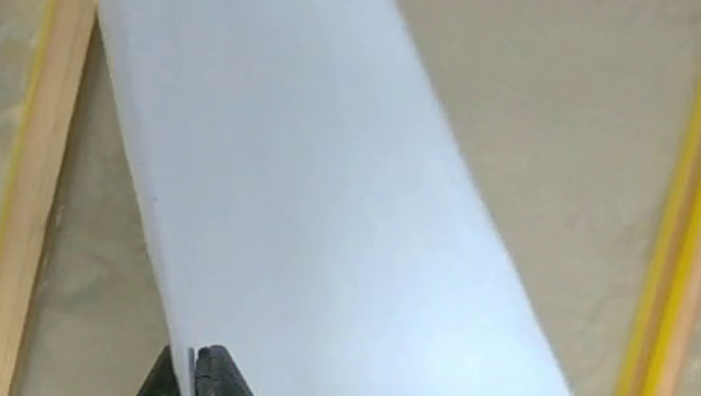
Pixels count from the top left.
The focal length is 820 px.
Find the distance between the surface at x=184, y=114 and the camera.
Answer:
0.314 m.
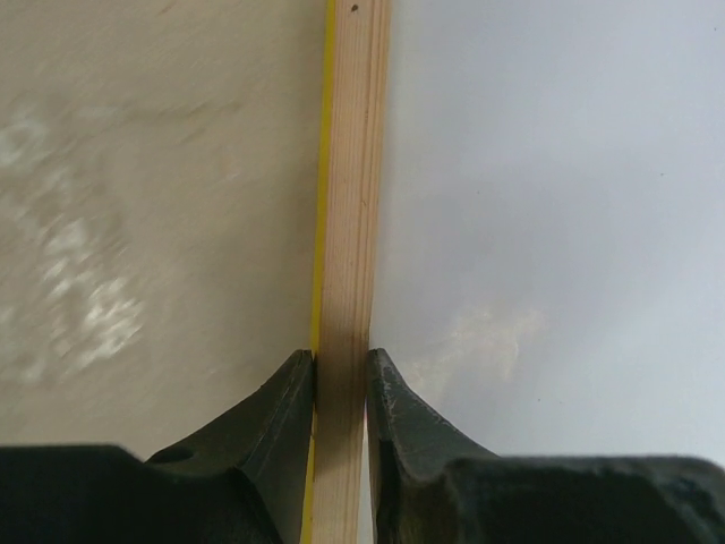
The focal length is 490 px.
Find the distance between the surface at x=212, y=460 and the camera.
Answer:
0.068 m.
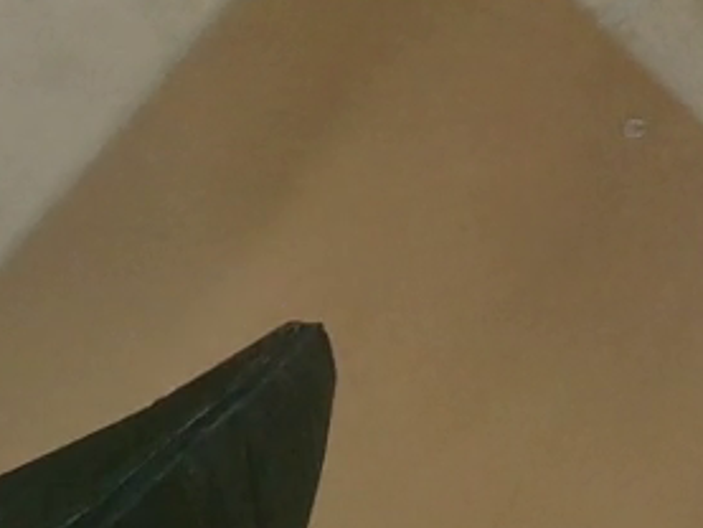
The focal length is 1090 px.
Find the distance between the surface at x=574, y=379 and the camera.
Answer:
0.273 m.
